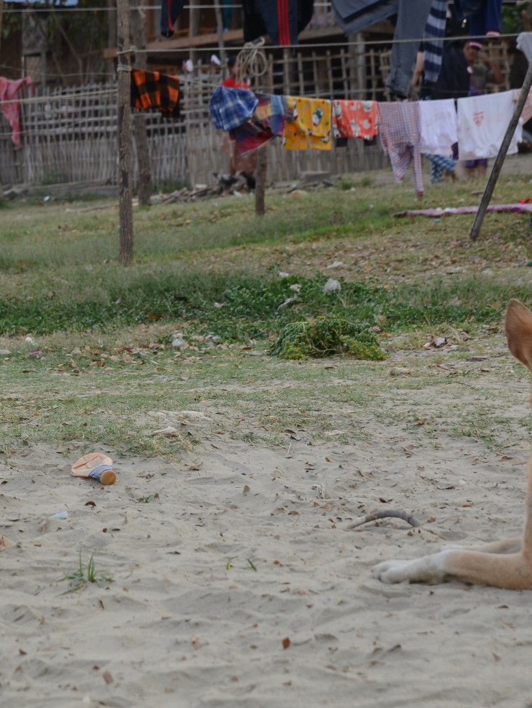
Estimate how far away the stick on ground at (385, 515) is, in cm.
362.3
